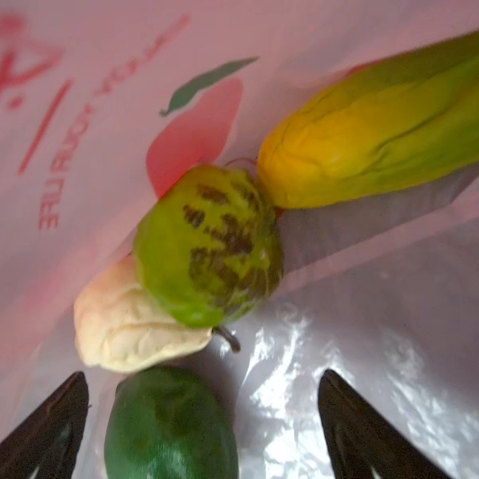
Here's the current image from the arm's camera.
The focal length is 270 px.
Q: How far forward of the tool tip is the bag at (410, 331), along the tool axis in centimetres?
A: About 2.9 cm.
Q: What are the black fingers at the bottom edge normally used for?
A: They are normally used for gripping and picking up objects.
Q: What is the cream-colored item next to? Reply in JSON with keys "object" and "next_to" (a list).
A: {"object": "cream-colored item", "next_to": ["green item with brown patches", "dark green item"]}
Q: Left or right of the gripper: the dark green fruit at (169, 427)?
A: Left.
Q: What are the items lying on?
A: They are lying on a shiny, translucent plastic sheet or bag with red printing.
